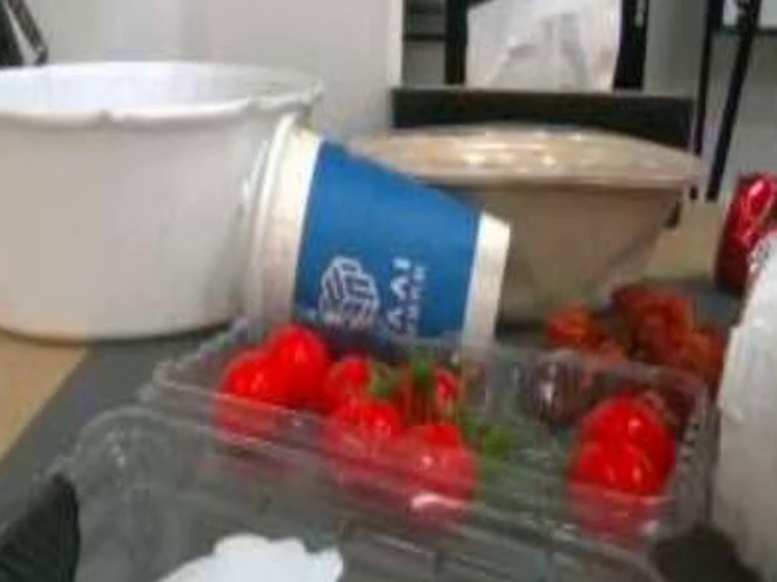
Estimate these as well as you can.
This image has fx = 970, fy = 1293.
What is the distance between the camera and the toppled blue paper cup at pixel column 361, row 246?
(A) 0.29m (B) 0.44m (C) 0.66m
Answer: (B) 0.44m
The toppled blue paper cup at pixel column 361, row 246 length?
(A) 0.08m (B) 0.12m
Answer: (B) 0.12m
